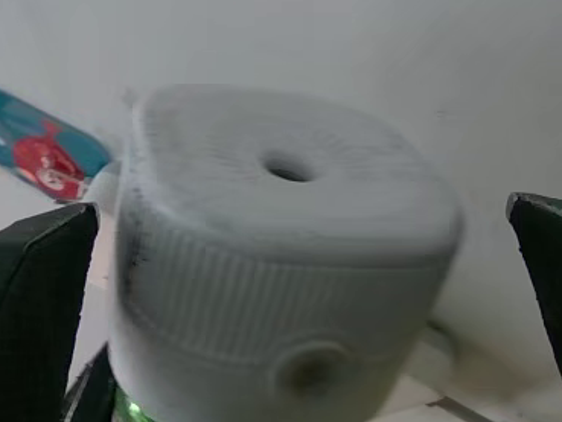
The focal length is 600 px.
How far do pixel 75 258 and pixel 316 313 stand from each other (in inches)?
1.34

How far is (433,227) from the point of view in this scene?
9.5cm

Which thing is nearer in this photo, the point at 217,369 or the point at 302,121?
the point at 217,369

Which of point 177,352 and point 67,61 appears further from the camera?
point 67,61

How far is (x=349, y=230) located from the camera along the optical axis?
0.082 metres

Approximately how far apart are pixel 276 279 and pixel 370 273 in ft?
0.045

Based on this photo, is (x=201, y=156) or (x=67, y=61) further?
(x=67, y=61)

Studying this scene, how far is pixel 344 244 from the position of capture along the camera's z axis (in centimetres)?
8.0

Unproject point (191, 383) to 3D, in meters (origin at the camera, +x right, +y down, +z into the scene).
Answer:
(-0.013, 0.025, 0.088)

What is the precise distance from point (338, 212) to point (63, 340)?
4.1 cm

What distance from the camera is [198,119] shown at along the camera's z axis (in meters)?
0.099

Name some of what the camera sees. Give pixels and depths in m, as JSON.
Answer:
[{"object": "heater", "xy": [285, 235], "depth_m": 0.078}]

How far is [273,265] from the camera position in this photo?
77mm

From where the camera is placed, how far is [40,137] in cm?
30.4

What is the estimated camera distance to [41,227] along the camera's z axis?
0.078m

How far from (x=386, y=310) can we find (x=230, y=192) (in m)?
0.028

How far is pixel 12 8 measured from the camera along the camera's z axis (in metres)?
0.243

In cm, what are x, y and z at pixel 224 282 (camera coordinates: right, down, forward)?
(-0.7, 0.9, 7.8)
